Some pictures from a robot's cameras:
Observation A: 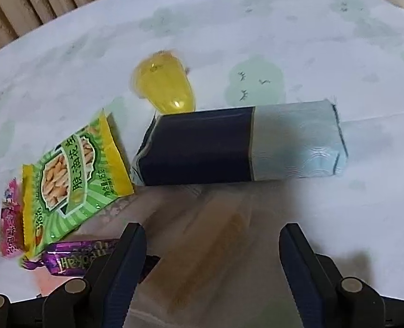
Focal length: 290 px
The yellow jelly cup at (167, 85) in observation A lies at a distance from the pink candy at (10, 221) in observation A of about 0.149 metres.
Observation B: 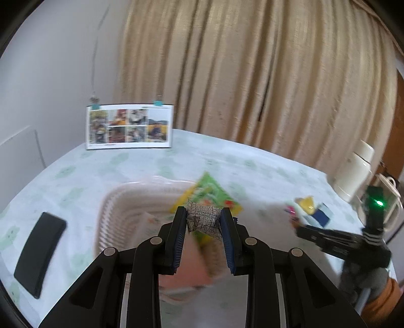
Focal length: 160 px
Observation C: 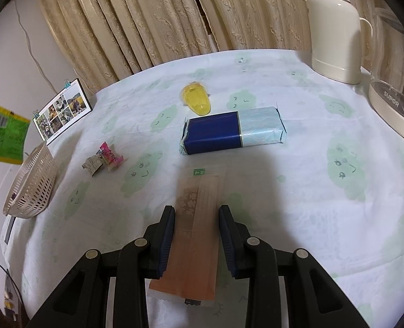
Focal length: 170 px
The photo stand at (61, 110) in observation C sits 0.438 metres from the camera.
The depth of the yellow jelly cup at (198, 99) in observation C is 0.228 metres.
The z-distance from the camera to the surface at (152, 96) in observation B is 0.911 metres.
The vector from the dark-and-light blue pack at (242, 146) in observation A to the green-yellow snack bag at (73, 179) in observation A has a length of 0.111 metres.
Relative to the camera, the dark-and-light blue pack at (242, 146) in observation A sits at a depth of 0.143 metres.
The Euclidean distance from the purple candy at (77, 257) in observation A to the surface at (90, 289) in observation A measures 0.063 metres.
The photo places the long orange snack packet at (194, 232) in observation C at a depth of 0.113 metres.
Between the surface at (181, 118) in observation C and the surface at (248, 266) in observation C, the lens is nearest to the surface at (248, 266) in observation C.
